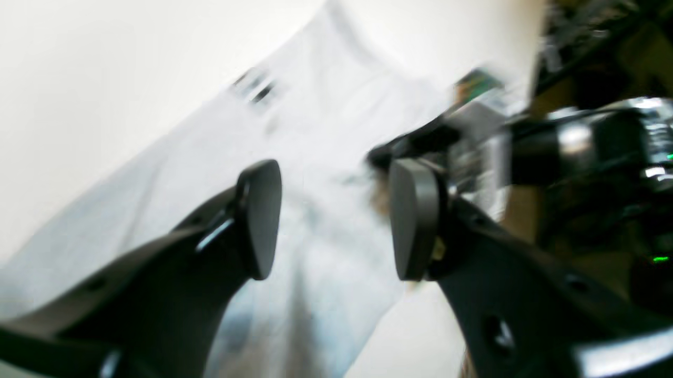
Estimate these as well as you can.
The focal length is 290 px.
Q1. how far between the spot at 186,281 and the spot at 162,264
Use inches.
A1. 0.4

Q2. I need to know if the spot at 211,277 is closer than 4 inches to the camera.
A2. Yes.

Q3. In this picture, how far from the camera is the spot at 162,264? Use inches.
A3. 2.5

